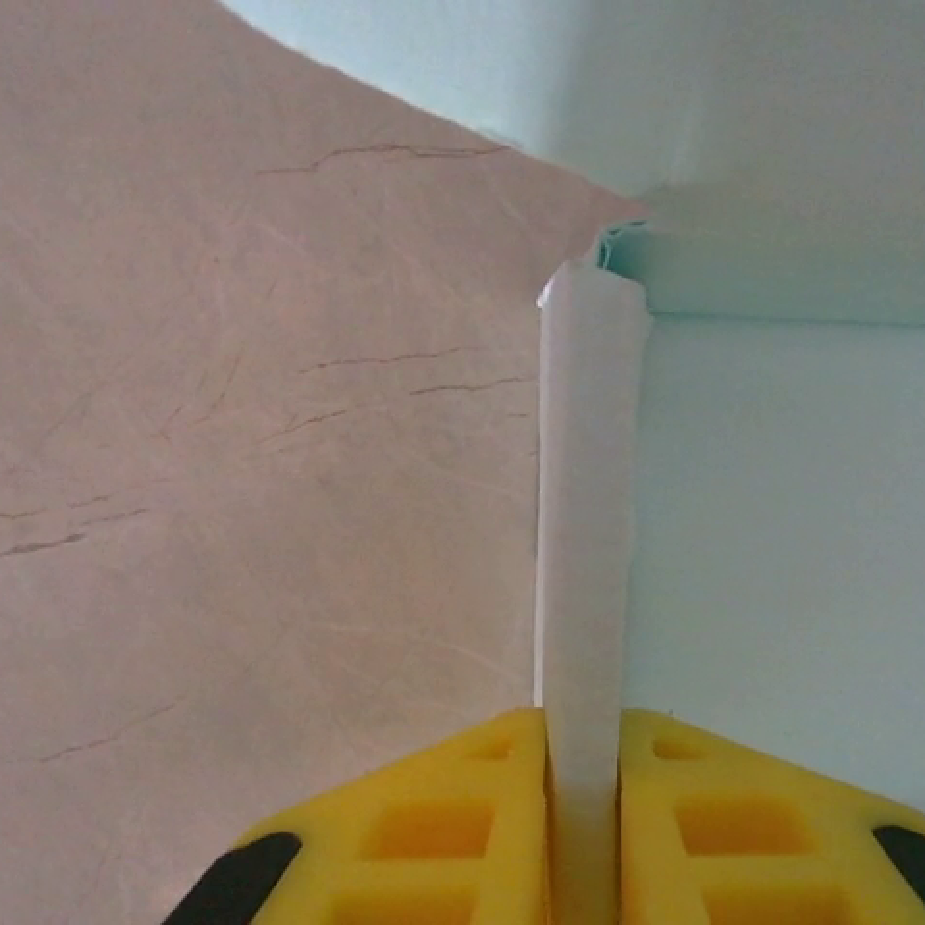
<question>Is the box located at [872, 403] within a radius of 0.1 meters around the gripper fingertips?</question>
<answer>yep</answer>
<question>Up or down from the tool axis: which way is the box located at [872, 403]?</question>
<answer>up</answer>
